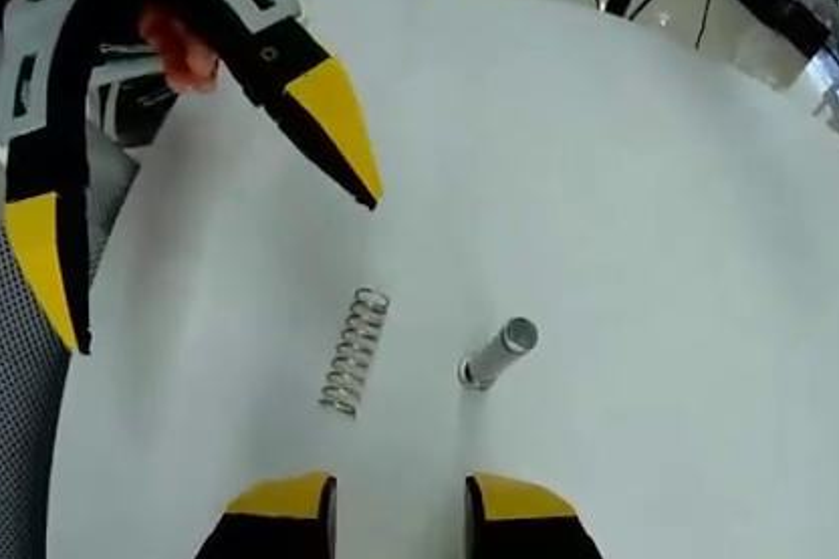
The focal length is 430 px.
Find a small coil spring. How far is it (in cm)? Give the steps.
Location: (362, 329)
Edges: (336, 410), (374, 289)
Size in pixels = sqrt((374 - 336)**2 + (410 - 289)**2) = 127 px
True size ~ 5.5 cm
Depth = focal length * true size / size in pixels = 430 * 5.5 / 127 = 18.6 cm
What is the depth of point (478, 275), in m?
0.199
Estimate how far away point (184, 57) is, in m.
0.146
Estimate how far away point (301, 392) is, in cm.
17.4
